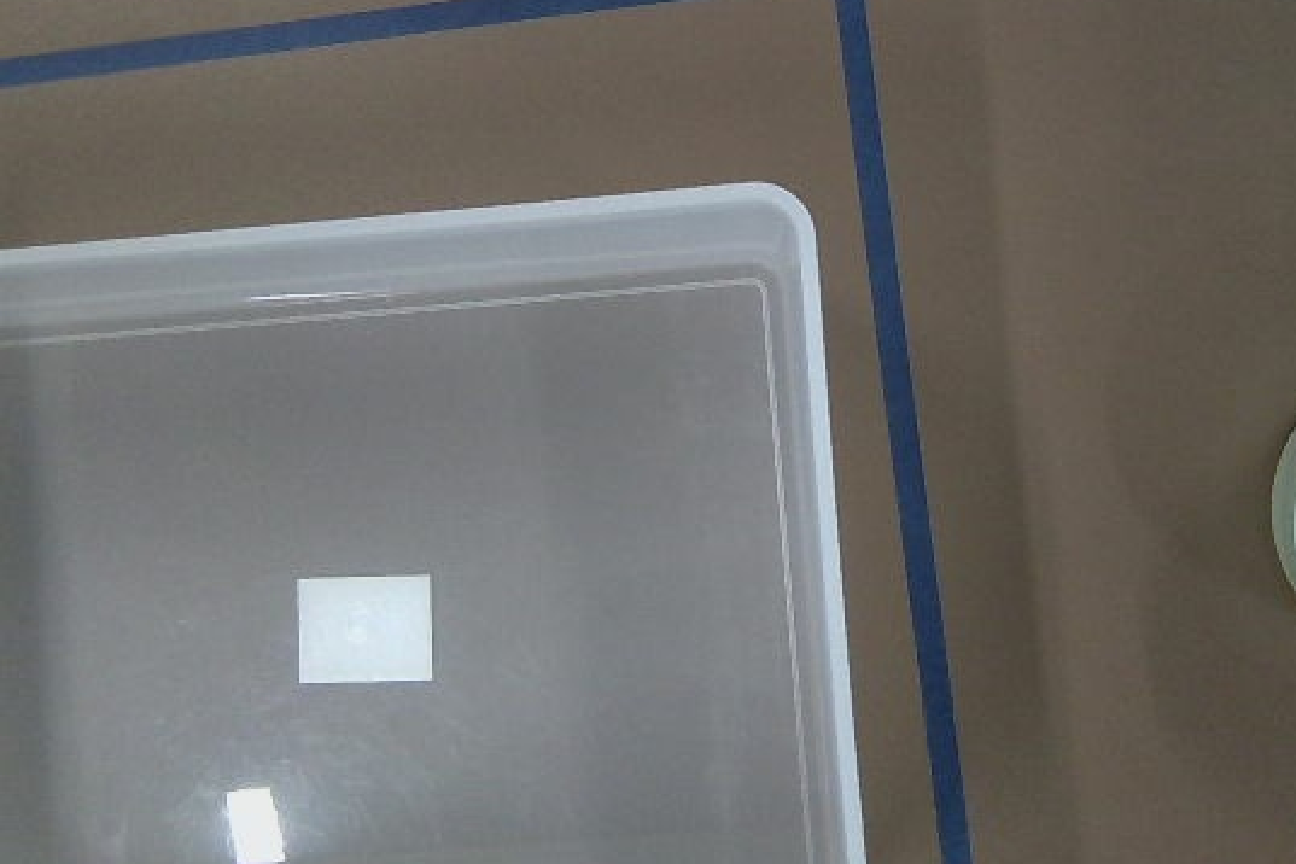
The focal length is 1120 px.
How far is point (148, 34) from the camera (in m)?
0.386
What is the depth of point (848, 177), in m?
0.379
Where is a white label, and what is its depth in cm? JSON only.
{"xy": [365, 631], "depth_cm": 37.4}
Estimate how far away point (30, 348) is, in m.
0.381
